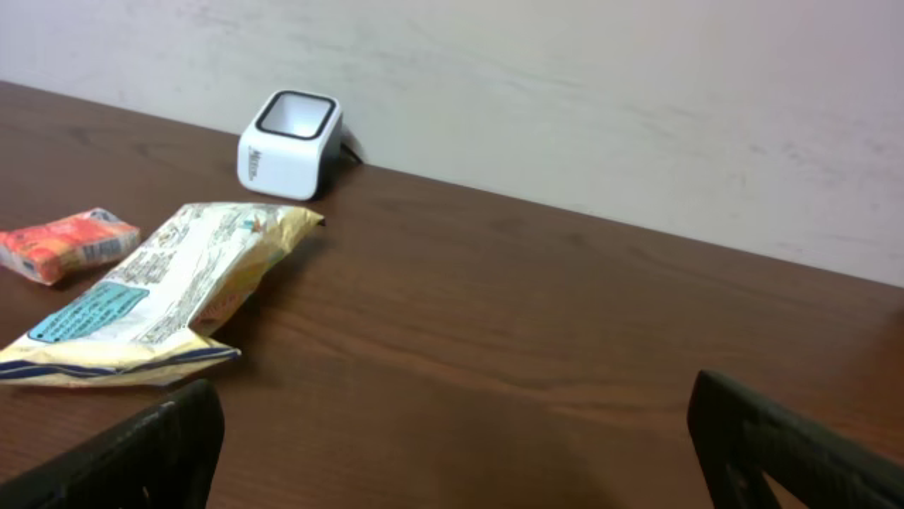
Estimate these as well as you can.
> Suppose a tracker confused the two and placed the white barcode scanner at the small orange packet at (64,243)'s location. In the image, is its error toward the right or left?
left
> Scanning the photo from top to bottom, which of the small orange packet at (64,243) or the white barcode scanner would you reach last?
the small orange packet
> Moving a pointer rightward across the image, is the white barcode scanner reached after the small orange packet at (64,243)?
yes
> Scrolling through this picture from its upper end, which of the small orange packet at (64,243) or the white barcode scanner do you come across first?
the white barcode scanner
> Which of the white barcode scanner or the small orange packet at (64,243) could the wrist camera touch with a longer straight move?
the white barcode scanner
